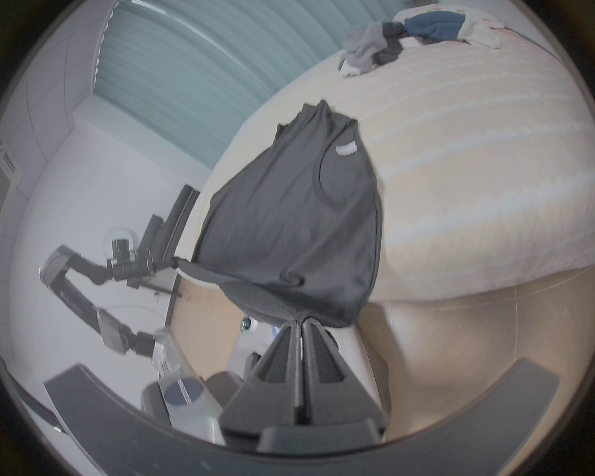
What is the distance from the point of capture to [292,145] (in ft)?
1.138

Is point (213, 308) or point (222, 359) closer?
point (222, 359)

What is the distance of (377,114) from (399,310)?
1.749 feet

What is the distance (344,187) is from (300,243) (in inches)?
3.58

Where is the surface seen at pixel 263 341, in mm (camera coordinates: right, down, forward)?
(-91, 281, 386)

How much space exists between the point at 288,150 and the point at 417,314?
584mm

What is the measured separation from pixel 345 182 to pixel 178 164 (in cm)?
281.4

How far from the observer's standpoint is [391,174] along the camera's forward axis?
0.526 ft

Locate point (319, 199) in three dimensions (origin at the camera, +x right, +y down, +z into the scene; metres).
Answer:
(0.031, -0.052, 0.210)

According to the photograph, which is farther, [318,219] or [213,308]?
[213,308]

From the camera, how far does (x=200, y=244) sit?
49.3 cm

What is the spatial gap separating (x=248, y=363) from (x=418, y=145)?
0.628 m

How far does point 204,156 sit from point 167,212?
103.5 cm

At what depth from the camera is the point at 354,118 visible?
0.244 metres

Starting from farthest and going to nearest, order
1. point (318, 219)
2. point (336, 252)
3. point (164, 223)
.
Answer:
1. point (164, 223)
2. point (318, 219)
3. point (336, 252)

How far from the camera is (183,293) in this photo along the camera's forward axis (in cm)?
183.0

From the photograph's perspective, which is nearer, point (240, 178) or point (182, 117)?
point (240, 178)

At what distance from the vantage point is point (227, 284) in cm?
20.6

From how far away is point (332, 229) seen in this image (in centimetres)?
17.5

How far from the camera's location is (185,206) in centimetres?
203.5

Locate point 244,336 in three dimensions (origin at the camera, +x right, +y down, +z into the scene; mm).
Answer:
(-166, 307, 441)

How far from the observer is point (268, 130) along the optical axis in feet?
1.861

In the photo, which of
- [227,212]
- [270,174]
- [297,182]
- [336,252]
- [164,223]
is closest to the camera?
[336,252]
